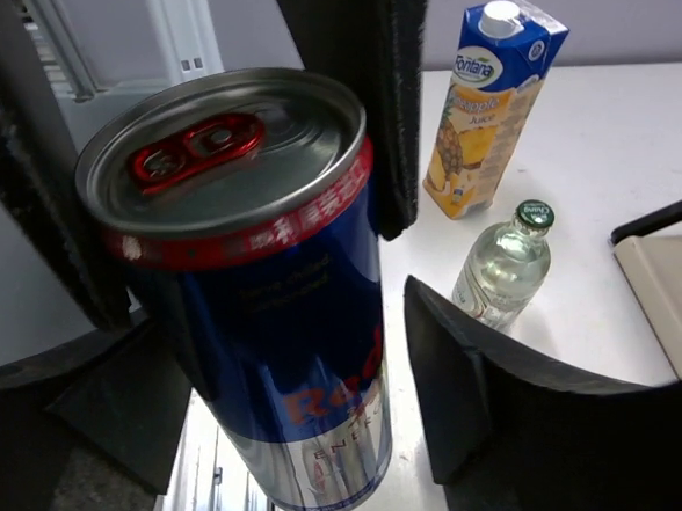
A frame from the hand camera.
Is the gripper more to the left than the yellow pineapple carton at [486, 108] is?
Yes.

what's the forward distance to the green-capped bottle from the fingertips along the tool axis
136 millimeters.

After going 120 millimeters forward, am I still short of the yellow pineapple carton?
Yes.

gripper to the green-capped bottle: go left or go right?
Right.

